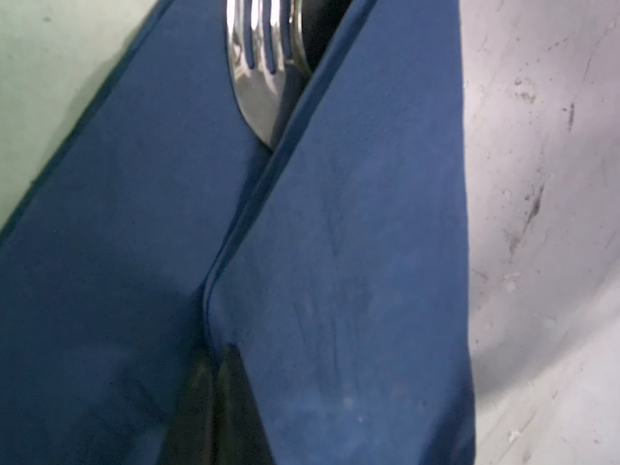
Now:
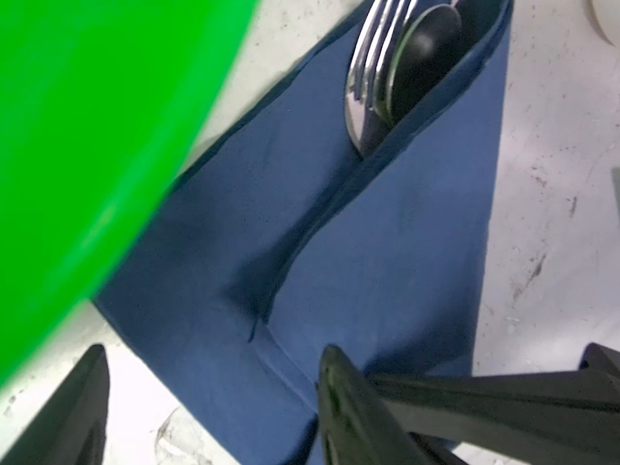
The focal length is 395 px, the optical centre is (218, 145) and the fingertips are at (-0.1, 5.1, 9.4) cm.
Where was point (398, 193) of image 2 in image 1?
[316, 200]
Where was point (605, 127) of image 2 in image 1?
[602, 2]
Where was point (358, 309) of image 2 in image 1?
[316, 374]
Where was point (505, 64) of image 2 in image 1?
out of view
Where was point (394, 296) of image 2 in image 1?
[358, 338]
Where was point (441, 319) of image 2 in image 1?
[420, 327]
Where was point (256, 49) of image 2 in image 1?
[48, 28]
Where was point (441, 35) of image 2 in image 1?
out of view
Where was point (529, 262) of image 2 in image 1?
[524, 202]
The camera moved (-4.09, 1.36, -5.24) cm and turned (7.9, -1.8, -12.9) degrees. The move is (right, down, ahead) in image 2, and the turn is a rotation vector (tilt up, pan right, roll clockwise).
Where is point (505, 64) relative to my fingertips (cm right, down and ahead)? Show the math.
Same point in image 1: out of view, so can't triangulate
Depth by eye: about 16.0 cm
Right of the camera: about 11.7 cm
Down from the camera: about -3.1 cm
Offset = (right, down, depth) - fingertips = (11.7, -3.1, 16.0) - (-0.1, 5.1, 9.4) = (11.8, -8.2, 6.6) cm
Between the fingers? no
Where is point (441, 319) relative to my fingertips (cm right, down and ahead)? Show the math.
Same point in image 1: (420, 327)
Lens distortion: small
Corrected for the turn = (420, 327) rotated by (-7.9, 1.8, 12.9) degrees = (397, 449)
Shift in y = 449 - 319 = 130 px
Pixels from centre = 449 - 145 = 304 px
Depth = (focal length * move down - pixels from centre * move ahead) / shift = (395 * 1.36 - 304 * (-5.24)) / 130 = (537.2 - (-1592.96)) / 130 = 2130.16 / 130 = 16.4 cm
Right of the camera: about 9.3 cm
Down from the camera: about 6.8 cm
Offset = (right, down, depth) - fingertips = (9.3, 6.8, 16.4) - (-0.1, 5.1, 9.4) = (9.4, 1.7, 7.0) cm
Between the fingers? no
